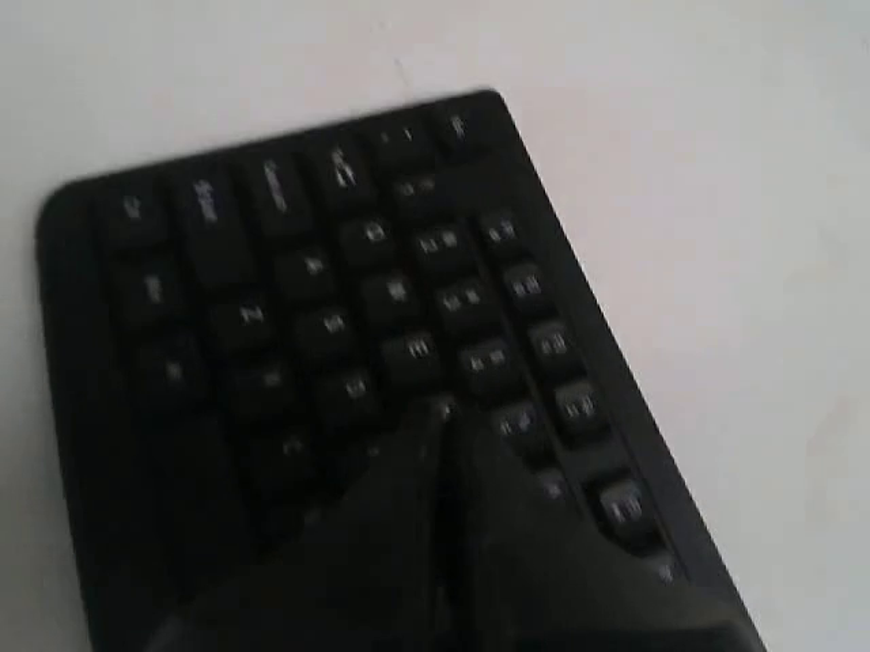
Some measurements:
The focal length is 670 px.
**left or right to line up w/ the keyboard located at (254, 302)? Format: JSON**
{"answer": "left"}

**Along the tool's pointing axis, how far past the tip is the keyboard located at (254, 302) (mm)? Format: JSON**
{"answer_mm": 65}

